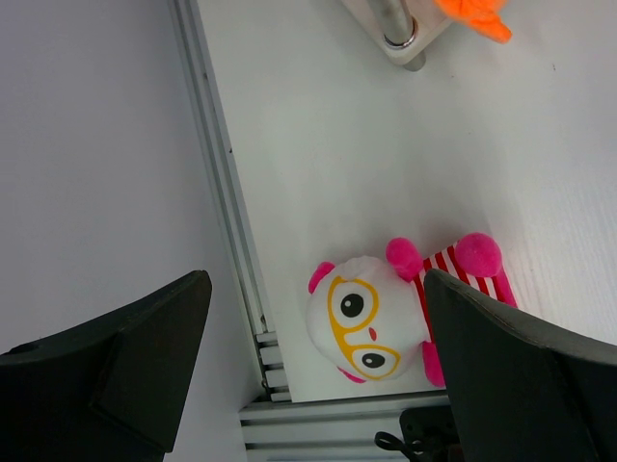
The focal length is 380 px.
[request] Would you say the side rail near (227,192) or the shelf post near (395,24) is farther from the camera? Reply in plain English.
[reply] The side rail, I'd say.
[request] How far would I have to move to get from the shark fin near (472,14) to the shelf post near (395,24) in a straight line in millimetres? Reply in plain English.
[reply] Close to 57 mm.
[request] How much farther off is the spot at (459,25) than the shark fin near (472,14) in millimetres? Reply in plain English.
[reply] Roughly 90 mm.
[request] Please report the distance between the lens and the spot at (220,139). In millimetres, please. Reply in plain English.
[reply] Estimated at 505 mm.
[request] Give the depth of the spot at (76,323) relative to the camera. In millimetres, please. Reply in plain English.
[reply] Close to 331 mm.
